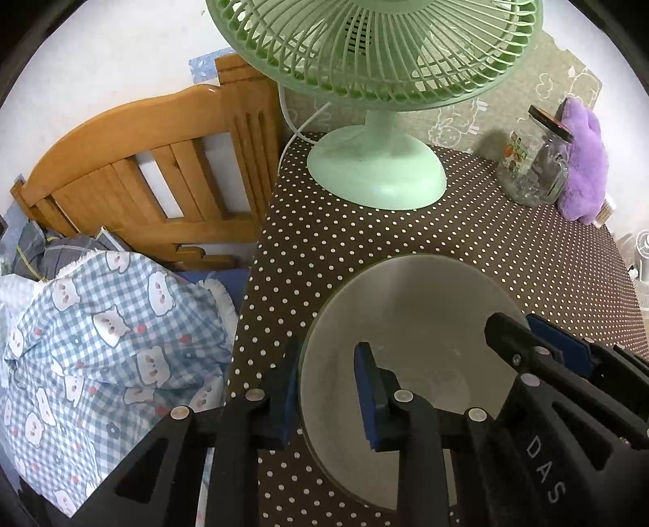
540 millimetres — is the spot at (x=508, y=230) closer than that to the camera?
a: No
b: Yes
b
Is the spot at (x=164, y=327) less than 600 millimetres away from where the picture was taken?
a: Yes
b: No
a
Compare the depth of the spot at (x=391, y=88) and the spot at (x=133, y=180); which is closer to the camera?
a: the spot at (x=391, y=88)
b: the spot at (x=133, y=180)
a
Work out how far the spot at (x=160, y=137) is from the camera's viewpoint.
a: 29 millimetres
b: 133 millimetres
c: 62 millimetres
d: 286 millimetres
d
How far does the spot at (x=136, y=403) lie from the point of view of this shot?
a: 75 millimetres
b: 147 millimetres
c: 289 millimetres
c
